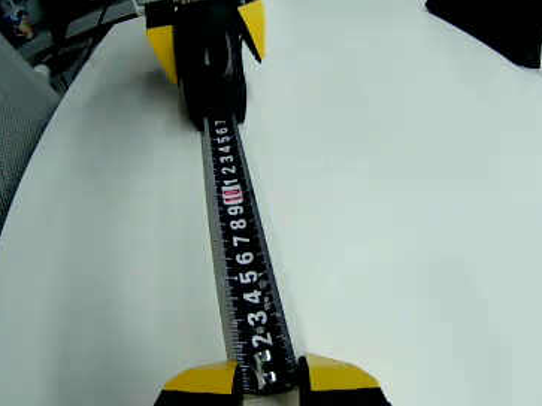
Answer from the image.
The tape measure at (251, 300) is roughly 2.4cm across.
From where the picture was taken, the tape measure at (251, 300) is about 13.7cm away.
